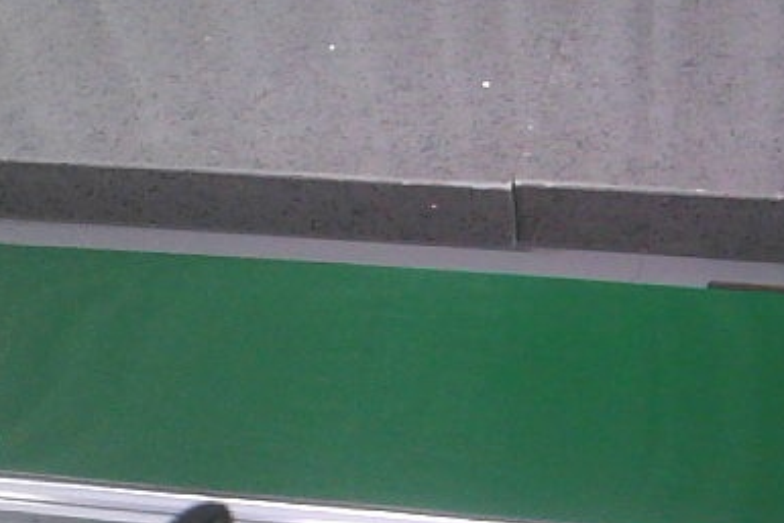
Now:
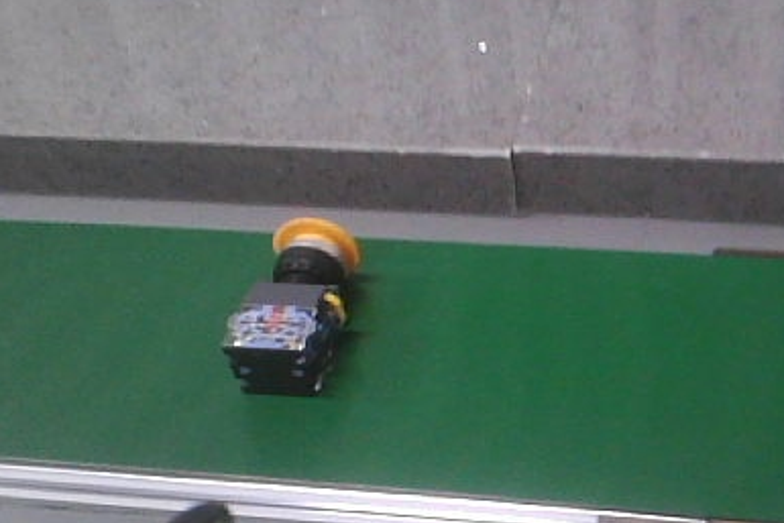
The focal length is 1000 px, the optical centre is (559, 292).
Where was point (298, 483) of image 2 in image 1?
[298, 502]
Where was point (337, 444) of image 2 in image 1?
[336, 465]
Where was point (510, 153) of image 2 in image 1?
[511, 186]
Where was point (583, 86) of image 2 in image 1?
[583, 123]
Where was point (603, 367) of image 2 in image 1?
[598, 394]
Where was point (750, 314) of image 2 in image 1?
[742, 345]
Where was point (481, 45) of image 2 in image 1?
[484, 83]
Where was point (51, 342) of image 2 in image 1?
[59, 363]
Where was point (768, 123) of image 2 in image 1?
[762, 161]
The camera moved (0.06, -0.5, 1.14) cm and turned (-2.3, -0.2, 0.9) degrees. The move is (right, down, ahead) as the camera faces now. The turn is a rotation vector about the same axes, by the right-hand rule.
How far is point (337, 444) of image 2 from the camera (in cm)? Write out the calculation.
In image 1: (336, 465)
Lens distortion: small
Without the rotation = (336, 465) rotated by (2.3, 0.2, -0.9) degrees = (343, 427)
Disparity in y = 427 − 444 = -17 px
Pixels from centre = 427 − 292 = 135 px
Depth = (focal length × move down − pixels from centre × move ahead) ÷ disparity = (1000 × (-0.5) − 135 × 1.14) ÷ (-17) = (-500 − 153.9) ÷ (-17) = -653.9 ÷ (-17) = 38.5 cm
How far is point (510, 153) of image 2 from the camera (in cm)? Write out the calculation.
In image 1: (511, 186)
Lens distortion: small
Without the rotation = (511, 186) rotated by (2.3, 0.2, -0.9) degrees = (512, 146)
Disparity in y = 146 − 153 = -7 px, too small to triangulate
Estimated depth ≈ 50.3 cm
